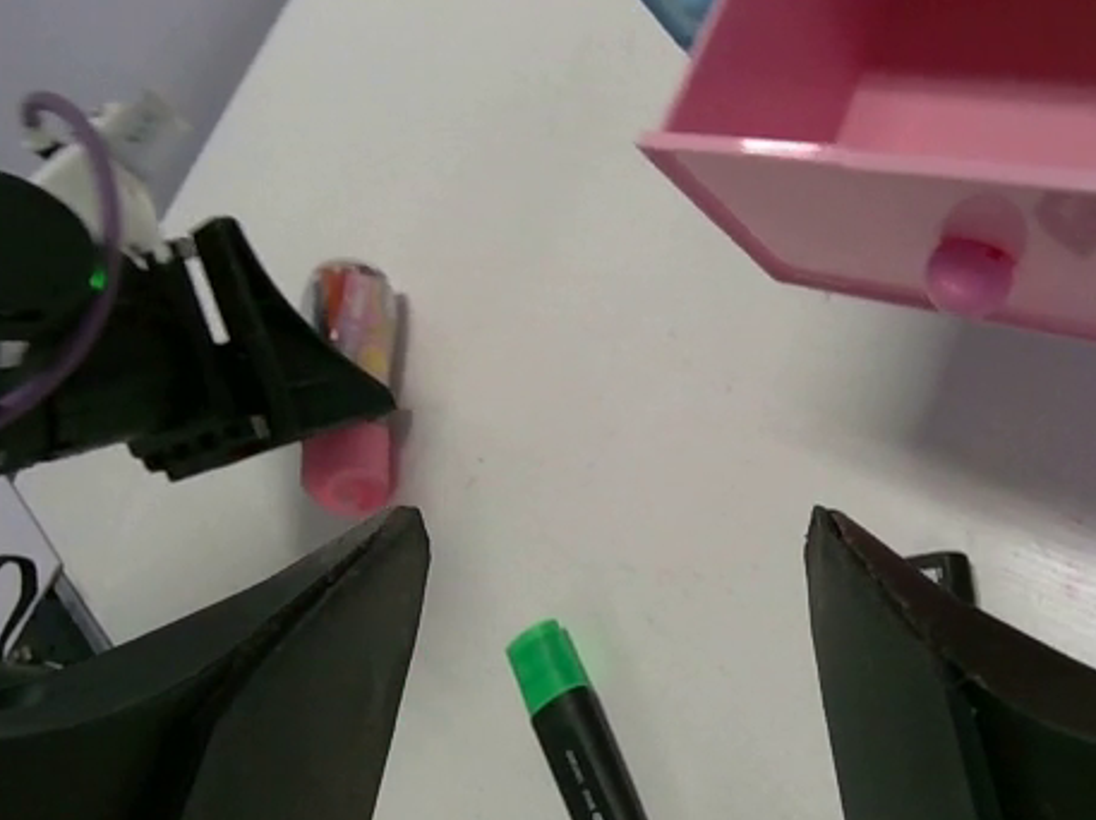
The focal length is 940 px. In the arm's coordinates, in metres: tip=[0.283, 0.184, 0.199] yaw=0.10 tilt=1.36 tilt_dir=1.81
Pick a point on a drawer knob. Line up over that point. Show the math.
Drawer knob: pixel (972, 276)
Where the gripper would land: (962, 691)
Error right in the image: about 0.047 m
Error up in the image: about 0.069 m
Image right, in the arm's axes = (cos(yaw), sin(yaw)) = (cos(0.10), sin(0.10)) = (0.995, 0.100)
Image up, in the arm's axes = (-sin(yaw), cos(yaw)) = (-0.100, 0.995)
Move = error right * image right + error up * image up = 0.047 * (0.995, 0.100) + 0.069 * (-0.100, 0.995) = (0.040, 0.073) m
New position = tip + move = (0.283, 0.184) + (0.040, 0.073) = (0.323, 0.257) m
Length of the move = sqrt(0.040^2 + 0.073^2) = 0.083 m
Lined up already (within 0.02 m)? 0.083 >= 0.02, so no
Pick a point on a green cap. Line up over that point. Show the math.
Green cap: pixel (545, 662)
Where the gripper would land: (962, 691)
Error right in the image: about -0.155 m
Error up in the image: about 0.021 m
Image right, in the arm's axes = (cos(yaw), sin(yaw)) = (cos(0.10), sin(0.10)) = (0.995, 0.100)
Image up, in the arm's axes = (-sin(yaw), cos(yaw)) = (-0.100, 0.995)
Move = error right * image right + error up * image up = -0.155 * (0.995, 0.100) + 0.021 * (-0.100, 0.995) = (-0.156, 0.005) m
New position = tip + move = (0.283, 0.184) + (-0.156, 0.005) = (0.127, 0.189) m
Length of the move = sqrt((-0.156)^2 + 0.005^2) = 0.156 m
Lined up already (within 0.02 m)? 0.156 >= 0.02, so no
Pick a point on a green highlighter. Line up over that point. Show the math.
Green highlighter: pixel (588, 768)
Where the gripper would land: (962, 691)
Error right in the image: about -0.135 m
Error up in the image: about -0.019 m
Image right, in the arm's axes = (cos(yaw), sin(yaw)) = (cos(0.10), sin(0.10)) = (0.995, 0.100)
Image up, in the arm's axes = (-sin(yaw), cos(yaw)) = (-0.100, 0.995)
Move = error right * image right + error up * image up = -0.135 * (0.995, 0.100) + (-0.019) * (-0.100, 0.995) = (-0.132, -0.032) m
New position = tip + move = (0.283, 0.184) + (-0.132, -0.032) = (0.151, 0.152) m
Length of the move = sqrt((-0.132)^2 + (-0.032)^2) = 0.136 m
Lined up already (within 0.02 m)? 0.136 >= 0.02, so no
